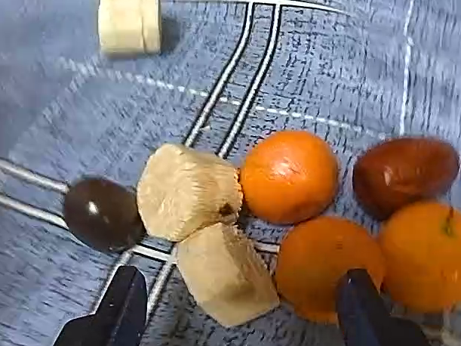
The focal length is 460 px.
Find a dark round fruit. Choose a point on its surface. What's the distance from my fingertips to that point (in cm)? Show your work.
Where the fingertips would meet: at (243, 284), depth ≈ 12.9 cm
Dark round fruit: at (101, 214), depth ≈ 14.8 cm
Ahead = object depth - fingertip depth = 14.8 - 12.9 = 1.9 cm
Right of the fingertips ≈ -4.7 cm
Down from the fingertips ≈ -1.7 cm
Distance = √(ahead² + right² + down²) = √(1.9² + (-4.7)² + (-1.7)²) = 5.3 cm
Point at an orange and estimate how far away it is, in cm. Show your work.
Pixel: (326, 267)
Edge pixels: (283, 300), (367, 231)
Apparent size = √((367 - 283)² + (300 - 231)²) = 109 px
Physical size ≈ 3.2 cm
Depth = focal length · physical size / apparent size = 460 · 3.2 / 109 = 13.5 cm
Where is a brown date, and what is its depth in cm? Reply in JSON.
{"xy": [405, 171], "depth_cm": 15.4}
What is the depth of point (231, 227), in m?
0.14
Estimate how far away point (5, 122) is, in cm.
20.2
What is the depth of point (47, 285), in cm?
14.8
